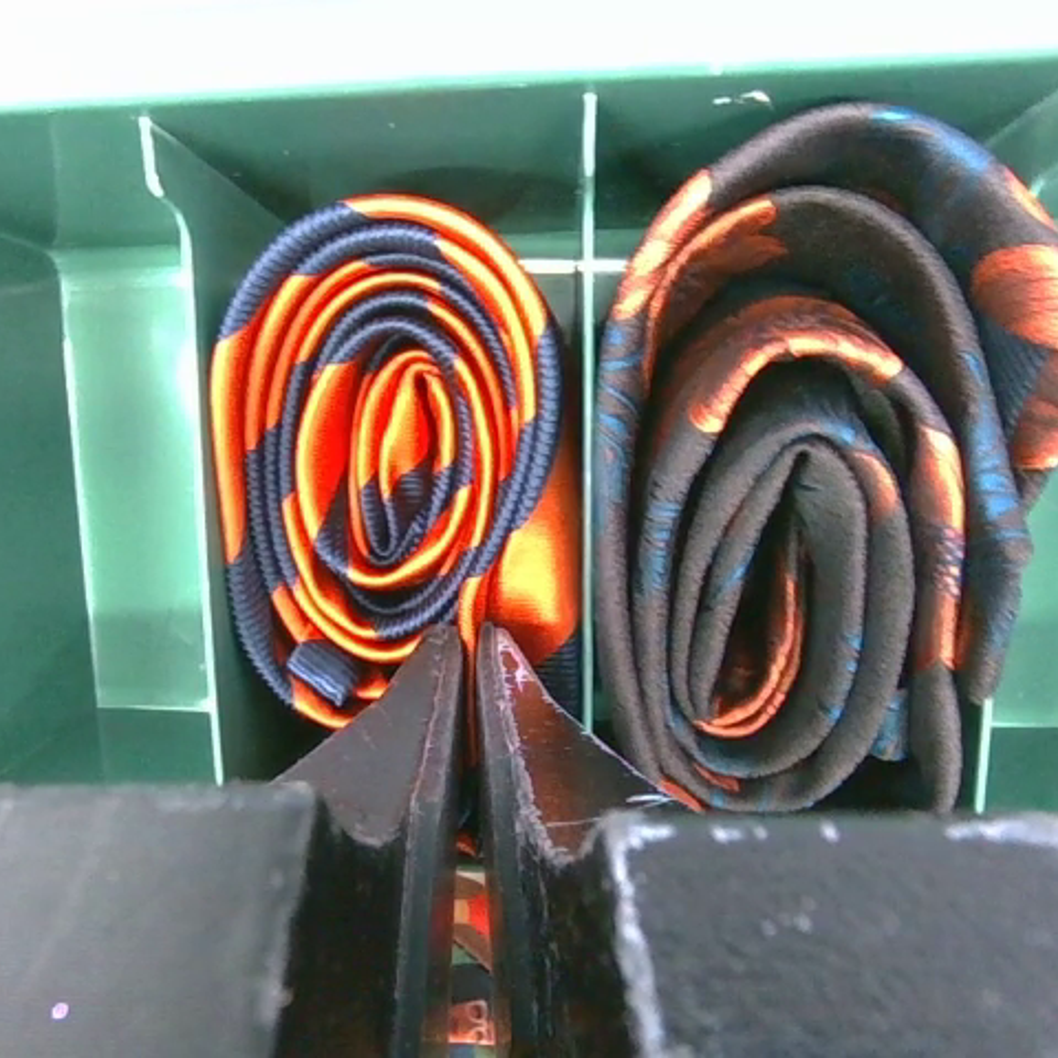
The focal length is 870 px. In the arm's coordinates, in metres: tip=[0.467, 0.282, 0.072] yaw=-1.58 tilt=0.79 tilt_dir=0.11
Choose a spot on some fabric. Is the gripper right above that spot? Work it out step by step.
Fabric: at (858, 340)
Going straight down, the gripper lands at: (467, 646)
Error right in the picture ~ 0.053 m
Error up in the picture ~ 0.047 m
Picture right, in the arm's axes = (cos(yaw), sin(yaw)) = (cos(-1.58), sin(-1.58)) = (-0.009, -1.000)
Picture up, in the arm's axes = (-sin(yaw), cos(yaw)) = (1.000, -0.009)
Move = error right * picture right + error up * picture up = 0.053 * (-0.009, -1.000) + 0.047 * (1.000, -0.009) = (0.047, -0.053) m
Goal = tip + move = (0.467, 0.282) + (0.047, -0.053) = (0.514, 0.229) m
Distance to move = sqrt(0.047**2 + (-0.053)**2) = 0.071 m
Lined up (within 0.02 m)? 0.071 >= 0.02, so no
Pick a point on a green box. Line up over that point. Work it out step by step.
Green box: at (34, 263)
Going straight down, the gripper lands at: (467, 646)
Error right in the picture ~ -0.098 m
Error up in the picture ~ 0.074 m
Picture right, in the arm's axes = (cos(yaw), sin(yaw)) = (cos(-1.58), sin(-1.58)) = (-0.009, -1.000)
Picture up, in the arm's axes = (-sin(yaw), cos(yaw)) = (1.000, -0.009)
Move = error right * picture right + error up * picture up = -0.098 * (-0.009, -1.000) + 0.074 * (1.000, -0.009) = (0.075, 0.097) m
Goal = tip + move = (0.467, 0.282) + (0.075, 0.097) = (0.542, 0.379) m
Distance to move = sqrt(0.075**2 + 0.097**2) = 0.123 m
Lined up before moving (within 0.02 m)? 0.123 >= 0.02, so no
